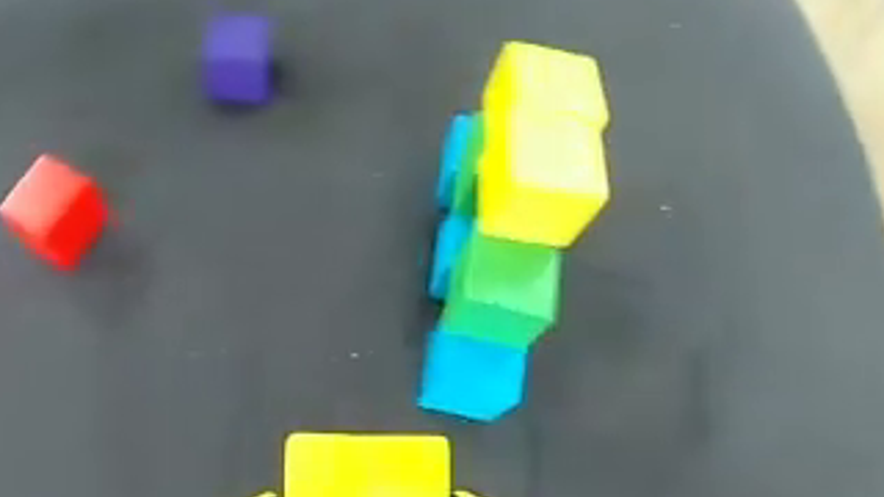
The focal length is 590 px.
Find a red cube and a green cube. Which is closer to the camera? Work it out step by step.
Red cube: at (56, 211), depth ~ 19.6 cm
Green cube: at (506, 280), depth ~ 17.6 cm
Comparison: 17.6 < 19.6
Answer: green cube
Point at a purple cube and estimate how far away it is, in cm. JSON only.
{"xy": [236, 53], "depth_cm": 23.8}
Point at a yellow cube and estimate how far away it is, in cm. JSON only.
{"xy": [363, 495], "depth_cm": 10.4}
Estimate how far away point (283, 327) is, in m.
0.222
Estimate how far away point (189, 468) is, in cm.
19.5
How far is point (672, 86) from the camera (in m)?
0.317
